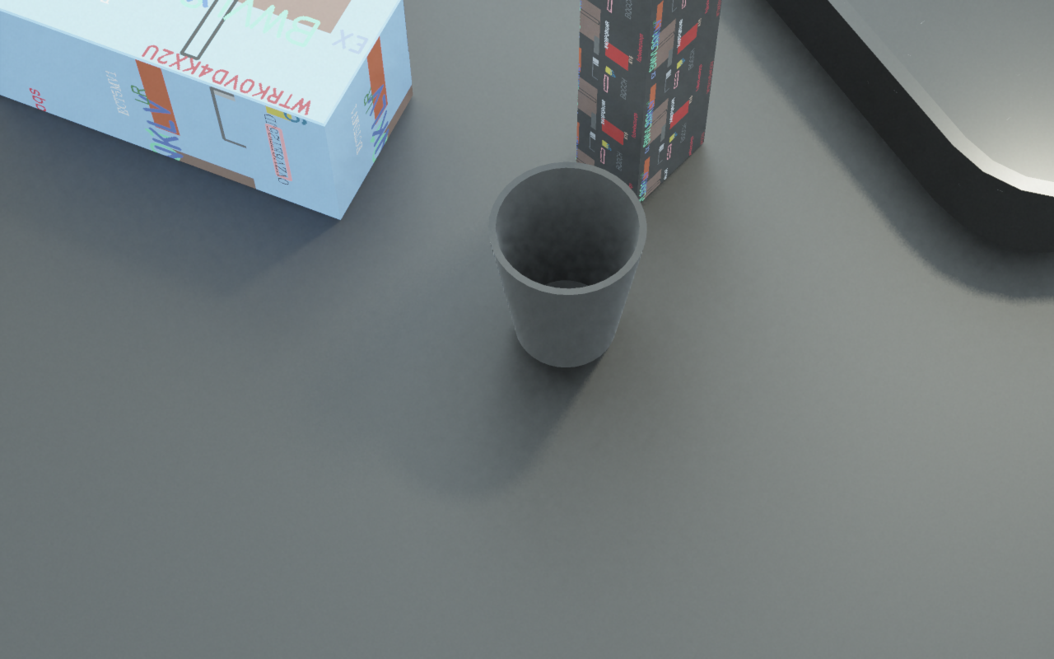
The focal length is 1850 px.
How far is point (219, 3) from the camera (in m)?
0.826
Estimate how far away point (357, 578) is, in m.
0.767
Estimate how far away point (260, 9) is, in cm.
82.4
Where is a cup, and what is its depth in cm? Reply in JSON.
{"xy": [566, 250], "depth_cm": 81.7}
